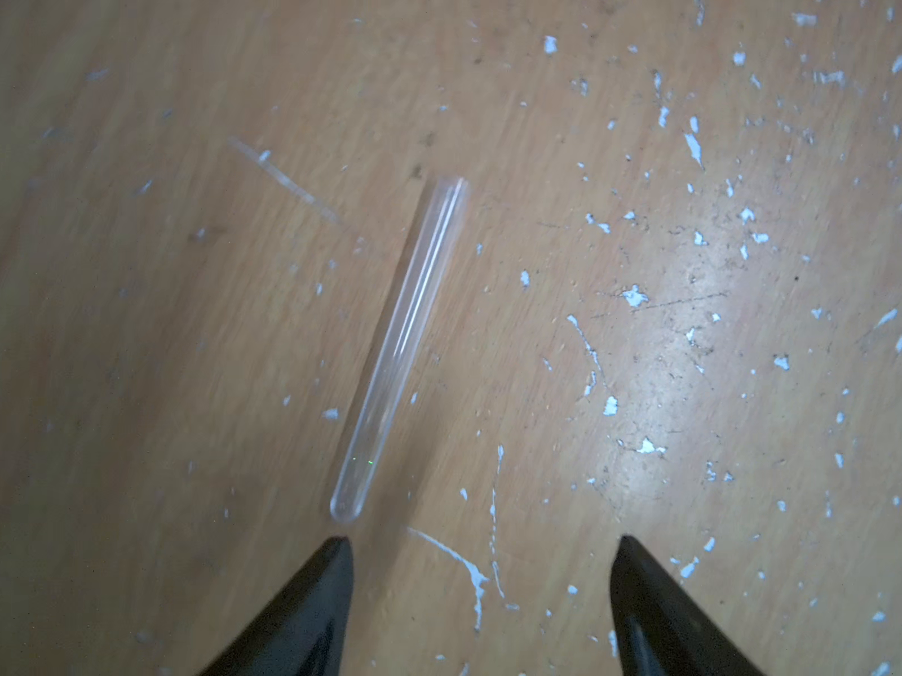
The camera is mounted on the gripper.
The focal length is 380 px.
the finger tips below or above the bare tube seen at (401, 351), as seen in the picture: below
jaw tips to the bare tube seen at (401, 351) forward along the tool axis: 9 cm
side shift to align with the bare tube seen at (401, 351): 3 cm left
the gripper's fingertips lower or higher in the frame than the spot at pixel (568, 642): higher
